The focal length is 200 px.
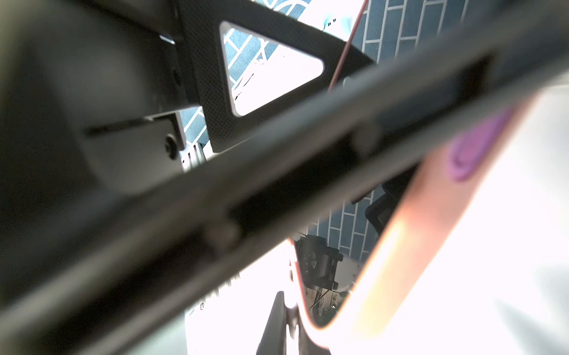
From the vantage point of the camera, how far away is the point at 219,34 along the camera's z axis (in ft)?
0.243

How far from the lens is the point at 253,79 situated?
0.512 meters

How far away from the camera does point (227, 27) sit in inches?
2.92

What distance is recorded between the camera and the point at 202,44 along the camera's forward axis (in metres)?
0.075

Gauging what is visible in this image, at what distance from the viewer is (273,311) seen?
0.079m

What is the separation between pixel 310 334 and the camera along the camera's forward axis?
0.219 feet

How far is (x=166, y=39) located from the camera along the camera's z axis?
0.237 feet

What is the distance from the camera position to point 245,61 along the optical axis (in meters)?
0.521

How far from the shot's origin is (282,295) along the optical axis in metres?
0.088
